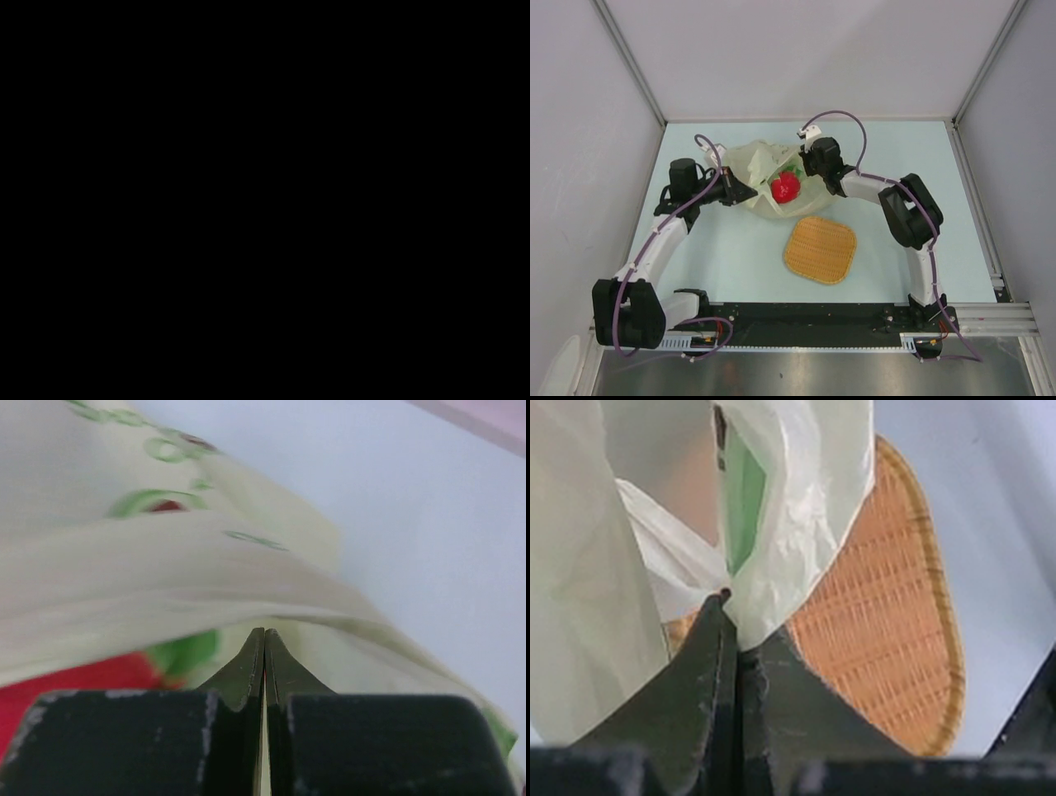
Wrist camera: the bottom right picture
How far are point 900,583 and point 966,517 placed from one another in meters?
0.11

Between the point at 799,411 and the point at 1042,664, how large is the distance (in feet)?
1.65

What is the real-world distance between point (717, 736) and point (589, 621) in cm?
8.0

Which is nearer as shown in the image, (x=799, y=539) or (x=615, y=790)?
(x=615, y=790)

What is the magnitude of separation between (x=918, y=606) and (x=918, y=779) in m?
0.44

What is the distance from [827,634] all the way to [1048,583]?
0.26 meters

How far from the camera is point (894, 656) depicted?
0.46 m

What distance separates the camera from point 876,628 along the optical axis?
451 millimetres

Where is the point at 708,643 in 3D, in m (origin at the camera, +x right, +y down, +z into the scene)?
(-0.013, 0.007, 0.118)

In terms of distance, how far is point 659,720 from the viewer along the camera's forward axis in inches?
3.53

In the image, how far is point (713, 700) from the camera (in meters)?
0.10

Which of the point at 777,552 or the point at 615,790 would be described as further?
the point at 777,552

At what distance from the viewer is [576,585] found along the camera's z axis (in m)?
0.16

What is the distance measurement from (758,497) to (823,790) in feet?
0.31

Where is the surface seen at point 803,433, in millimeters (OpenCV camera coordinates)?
(2, -27, 125)

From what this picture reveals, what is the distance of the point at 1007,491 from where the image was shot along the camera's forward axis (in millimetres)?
586

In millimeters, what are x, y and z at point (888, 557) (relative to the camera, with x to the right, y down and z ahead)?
(55, -24, 459)

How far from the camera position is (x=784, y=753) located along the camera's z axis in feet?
0.26

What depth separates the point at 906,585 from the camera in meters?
0.47

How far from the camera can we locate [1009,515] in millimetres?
584
